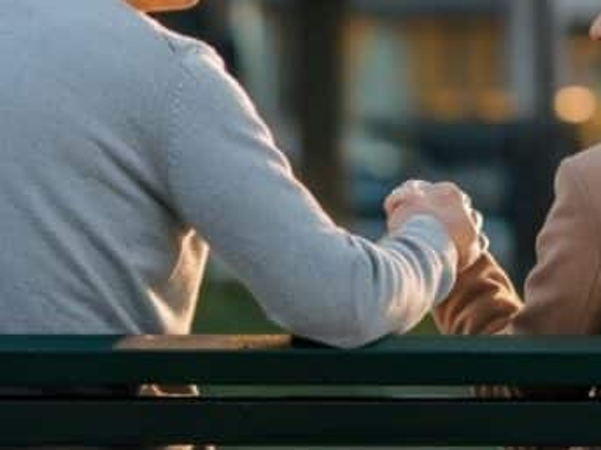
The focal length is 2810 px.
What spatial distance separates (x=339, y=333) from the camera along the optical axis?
3659mm

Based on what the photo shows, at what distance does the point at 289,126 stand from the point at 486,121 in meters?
4.14

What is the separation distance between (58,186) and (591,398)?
2.50ft

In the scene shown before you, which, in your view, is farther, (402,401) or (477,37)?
(477,37)

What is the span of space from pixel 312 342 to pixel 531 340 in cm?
29

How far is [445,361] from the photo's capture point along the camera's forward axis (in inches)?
142

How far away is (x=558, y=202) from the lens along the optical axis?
3.86 meters

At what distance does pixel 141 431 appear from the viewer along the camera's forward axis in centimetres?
369

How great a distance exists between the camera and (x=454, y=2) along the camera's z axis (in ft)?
164

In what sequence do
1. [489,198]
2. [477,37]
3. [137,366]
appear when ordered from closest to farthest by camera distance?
[137,366] < [489,198] < [477,37]

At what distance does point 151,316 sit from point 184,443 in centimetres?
26

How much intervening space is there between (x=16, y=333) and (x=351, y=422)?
48 centimetres

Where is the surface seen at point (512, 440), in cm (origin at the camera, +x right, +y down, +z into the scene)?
(28, 28, 367)

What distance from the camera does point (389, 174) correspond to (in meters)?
34.6

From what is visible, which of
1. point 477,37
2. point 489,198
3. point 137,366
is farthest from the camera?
point 477,37

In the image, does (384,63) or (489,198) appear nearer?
(489,198)

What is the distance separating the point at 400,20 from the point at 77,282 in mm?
46914

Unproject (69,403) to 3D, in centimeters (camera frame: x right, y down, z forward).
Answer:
(-30, 23, 368)

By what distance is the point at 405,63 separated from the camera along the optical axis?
51067 millimetres

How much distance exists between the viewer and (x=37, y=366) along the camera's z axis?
11.9ft

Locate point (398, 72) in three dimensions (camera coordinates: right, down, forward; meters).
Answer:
(1.79, -2.78, 51.17)

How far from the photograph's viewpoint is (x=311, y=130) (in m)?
24.8

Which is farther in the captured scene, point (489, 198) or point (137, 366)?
point (489, 198)
